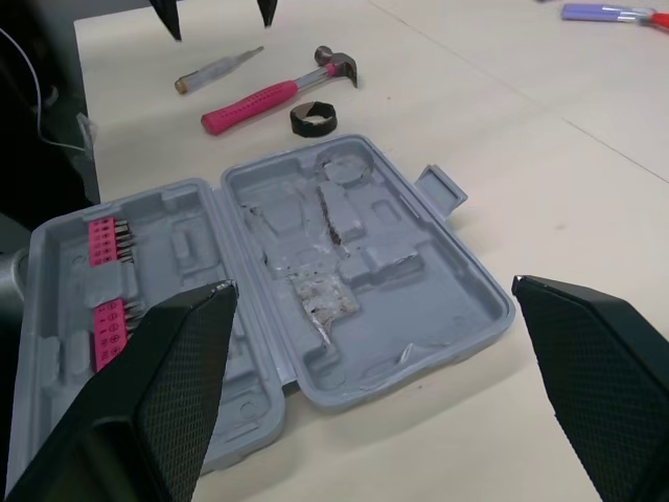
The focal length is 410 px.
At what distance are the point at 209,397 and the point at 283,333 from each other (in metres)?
0.14

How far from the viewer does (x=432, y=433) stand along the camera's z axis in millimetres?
194

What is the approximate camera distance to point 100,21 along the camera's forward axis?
23.35 inches

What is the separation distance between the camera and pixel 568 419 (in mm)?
81

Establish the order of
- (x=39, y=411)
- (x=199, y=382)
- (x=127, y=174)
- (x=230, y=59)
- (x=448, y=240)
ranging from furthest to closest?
(x=230, y=59)
(x=127, y=174)
(x=448, y=240)
(x=39, y=411)
(x=199, y=382)

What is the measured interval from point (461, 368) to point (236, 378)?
4.55 inches

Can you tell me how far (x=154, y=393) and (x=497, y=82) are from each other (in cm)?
46.1

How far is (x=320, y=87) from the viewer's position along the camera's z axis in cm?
43.4

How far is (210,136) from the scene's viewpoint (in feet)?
1.25

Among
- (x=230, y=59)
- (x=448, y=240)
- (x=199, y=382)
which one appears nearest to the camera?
(x=199, y=382)

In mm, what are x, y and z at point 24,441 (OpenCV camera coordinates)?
(-140, 83, 182)

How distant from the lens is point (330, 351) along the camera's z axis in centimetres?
21.5

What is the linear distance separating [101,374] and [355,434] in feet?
0.51

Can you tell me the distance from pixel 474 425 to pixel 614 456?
0.452 ft

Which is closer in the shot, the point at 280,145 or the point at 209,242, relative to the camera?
the point at 209,242

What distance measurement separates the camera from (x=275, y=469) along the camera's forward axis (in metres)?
0.19

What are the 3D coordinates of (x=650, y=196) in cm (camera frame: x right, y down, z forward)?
(23.1, -4.4, 29.9)

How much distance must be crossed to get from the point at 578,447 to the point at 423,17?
608 millimetres

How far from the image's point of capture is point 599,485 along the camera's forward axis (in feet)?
0.23

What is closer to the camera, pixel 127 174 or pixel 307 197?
pixel 307 197

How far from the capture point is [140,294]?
0.25 m

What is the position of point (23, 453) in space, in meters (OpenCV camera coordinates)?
(-0.137, 0.086, 0.178)

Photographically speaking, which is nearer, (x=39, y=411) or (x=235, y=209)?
(x=39, y=411)
